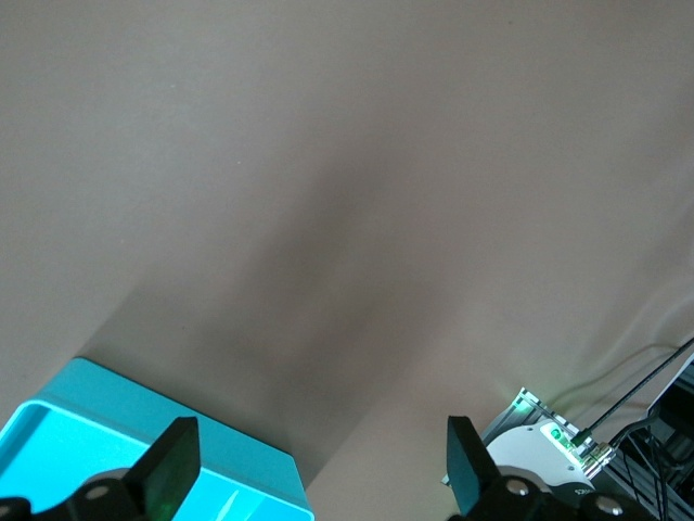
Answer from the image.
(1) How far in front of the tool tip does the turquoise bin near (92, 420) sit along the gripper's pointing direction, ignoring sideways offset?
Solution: Roughly 21.3 cm ahead of the tips.
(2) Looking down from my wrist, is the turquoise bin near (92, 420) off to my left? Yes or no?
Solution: Yes.
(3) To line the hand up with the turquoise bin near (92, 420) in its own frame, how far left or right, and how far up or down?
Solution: The gripper should go 22.9 cm left and 10.1 cm down.
